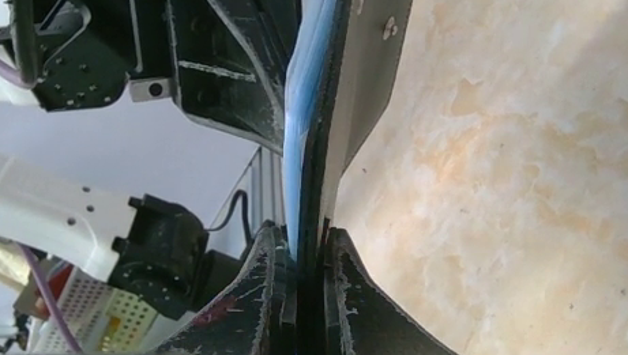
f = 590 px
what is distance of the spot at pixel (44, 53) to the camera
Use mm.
~339 millimeters.

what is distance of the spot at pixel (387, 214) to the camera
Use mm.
~439 millimeters.

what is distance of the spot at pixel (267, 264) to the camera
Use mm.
~114 millimeters.

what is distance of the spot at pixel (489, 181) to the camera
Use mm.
~343 millimeters.

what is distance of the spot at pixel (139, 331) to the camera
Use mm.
~992 millimeters.

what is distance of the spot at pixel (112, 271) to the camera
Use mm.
~510 millimeters.

